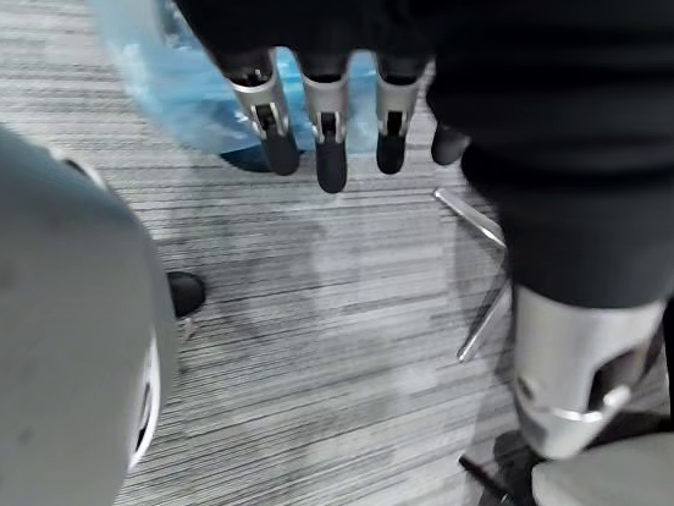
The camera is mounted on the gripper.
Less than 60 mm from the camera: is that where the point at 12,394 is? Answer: no
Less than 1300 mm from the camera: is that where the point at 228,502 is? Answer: yes
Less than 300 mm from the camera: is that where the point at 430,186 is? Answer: no
